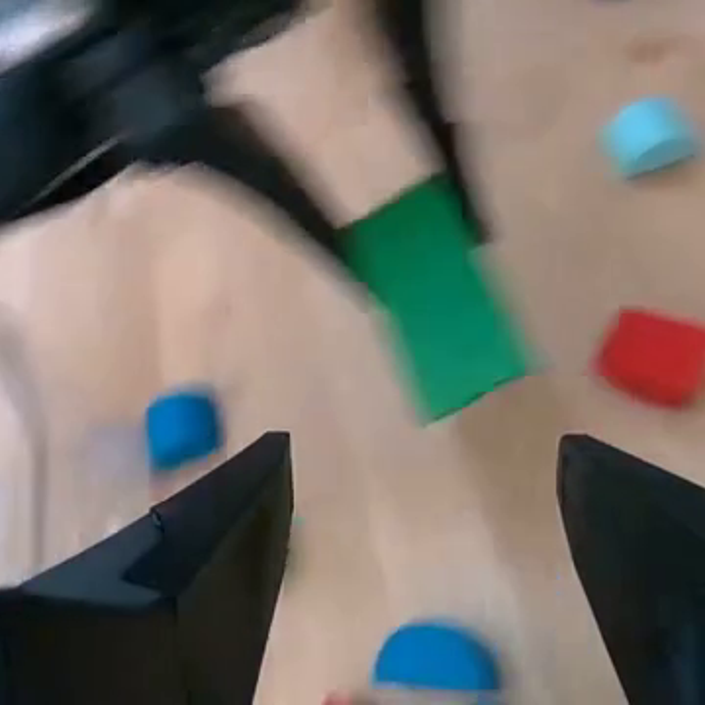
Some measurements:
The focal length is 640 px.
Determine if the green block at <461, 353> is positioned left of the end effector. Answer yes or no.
No.
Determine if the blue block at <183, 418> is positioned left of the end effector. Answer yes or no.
Yes.
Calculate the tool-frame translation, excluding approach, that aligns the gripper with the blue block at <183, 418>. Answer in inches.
4.0 inches left, 3.0 inches down.
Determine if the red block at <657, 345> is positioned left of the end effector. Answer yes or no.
No.
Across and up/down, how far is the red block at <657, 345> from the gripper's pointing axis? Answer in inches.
3.8 inches right, 0.9 inches down.
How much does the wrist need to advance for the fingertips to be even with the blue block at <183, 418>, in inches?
7.1 inches.
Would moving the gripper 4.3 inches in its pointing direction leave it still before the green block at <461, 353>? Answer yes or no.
No.
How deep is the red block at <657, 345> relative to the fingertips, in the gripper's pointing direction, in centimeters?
13.1 centimeters.
